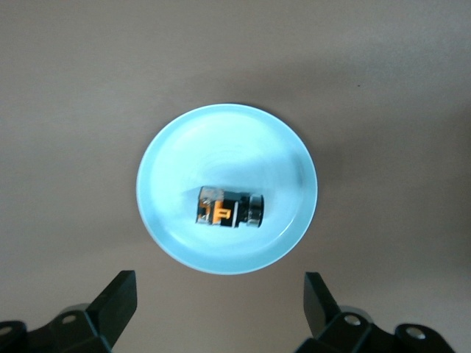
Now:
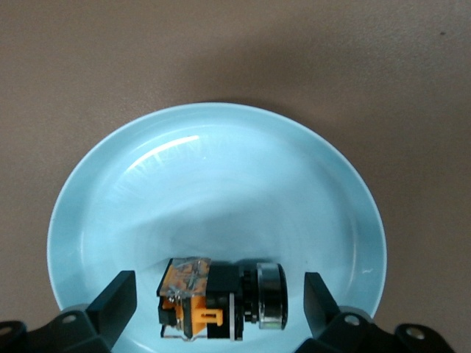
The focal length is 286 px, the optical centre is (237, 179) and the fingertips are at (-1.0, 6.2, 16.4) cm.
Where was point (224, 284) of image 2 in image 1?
[233, 197]
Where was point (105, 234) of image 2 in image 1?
[168, 168]
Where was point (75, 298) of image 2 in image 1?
[147, 203]
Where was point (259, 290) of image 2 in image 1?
[249, 205]
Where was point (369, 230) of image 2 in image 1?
[310, 182]
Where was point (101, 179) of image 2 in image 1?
[172, 137]
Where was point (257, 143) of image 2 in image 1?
[258, 129]
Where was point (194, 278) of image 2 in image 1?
[216, 195]
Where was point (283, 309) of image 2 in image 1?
[261, 215]
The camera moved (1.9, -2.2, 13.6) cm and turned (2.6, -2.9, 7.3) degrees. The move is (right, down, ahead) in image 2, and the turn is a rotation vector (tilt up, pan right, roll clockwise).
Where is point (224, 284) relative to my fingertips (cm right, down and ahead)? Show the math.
Match in image 1: (233, 197)
Lens distortion: small
Corrected for the turn = (233, 197) rotated by (-2.6, 2.9, -7.3) degrees = (251, 210)
Parallax in y = 210 - 284 = -74 px
Pixels from centre = 210 - 179 = 31 px
Depth = (focal length * move down - pixels from centre * move ahead) / parallax = (286 * (-2.2) - 31 * 13.6) / (-74) = (-629.2 - 421.6) / (-74) = -1050.8 / (-74) = 14.2 cm
Right of the camera = (x - centre x) * depth / focal length = (224 - 237) * 14.2 / 286 = -0.6 cm
Down from the camera = (y - centre y) * depth / focal length = (284 - 179) * 14.2 / 286 = 5.2 cm
Offset = (right, down, depth) - fingertips = (-0.6, 5.2, 14.2) - (-1.0, 6.2, 16.4) = (0.4, -1.0, -2.2) cm
If I closed now, would that point be between the fingertips? maybe
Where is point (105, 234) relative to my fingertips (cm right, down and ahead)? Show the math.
Match in image 1: (168, 168)
Lens distortion: small
Corrected for the turn = (168, 168) rotated by (-2.6, 2.9, -7.3) degrees = (183, 189)
Parallax in x = 183 - 105 = 78 px
Pixels from centre = 183 - 237 = -54 px
Depth = (focal length * move right - pixels from centre * move ahead) / parallax = (286 * 1.9 - (-54) * 13.6) / 78 = (543.4 - (-734.4)) / 78 = 1277.8 / 78 = 16.4 cm
Right of the camera = (x - centre x) * depth / focal length = (105 - 237) * 16.4 / 286 = -7.6 cm
Down from the camera = (y - centre y) * depth / focal length = (234 - 179) * 16.4 / 286 = 3.2 cm
Offset = (right, down, depth) - fingertips = (-7.6, 3.2, 16.4) - (-1.0, 6.2, 16.4) = (-6.6, -3.0, 0.0) cm
If I closed now, would that point be between the fingertips? no
